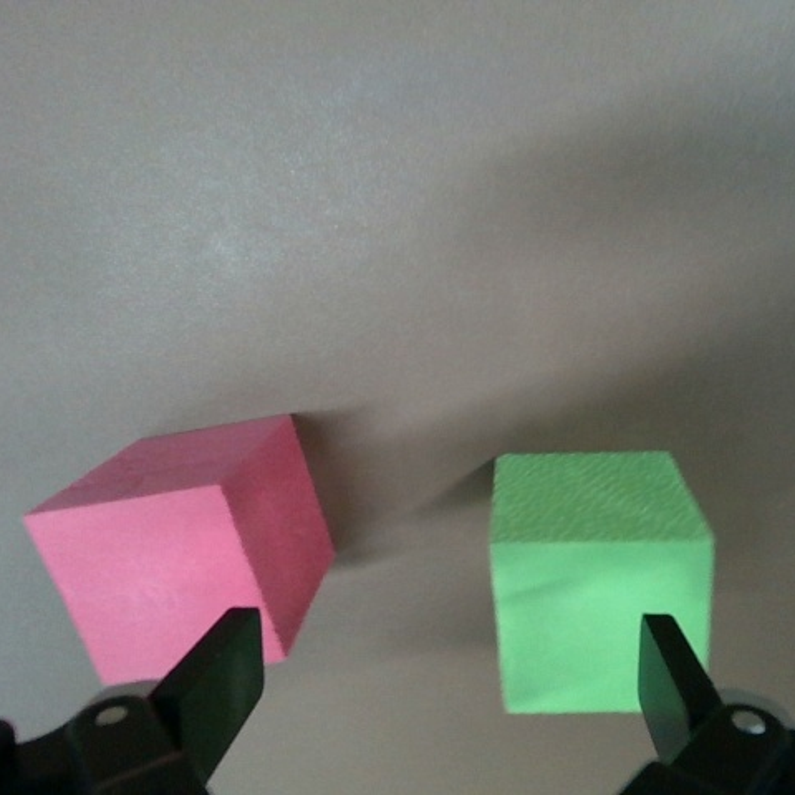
[request] With only leftward moves allowed in the camera's view, which of the red block at column 201, row 522 or the small green matte foam cube at column 603, row 542 should be moved to close the gap between them?
[reply] The small green matte foam cube
[request] If the gripper were lined up over the small green matte foam cube at column 603, row 542 but meant to reach the red block at column 201, row 522, which way should it shift in the image, right or left?
[reply] Left
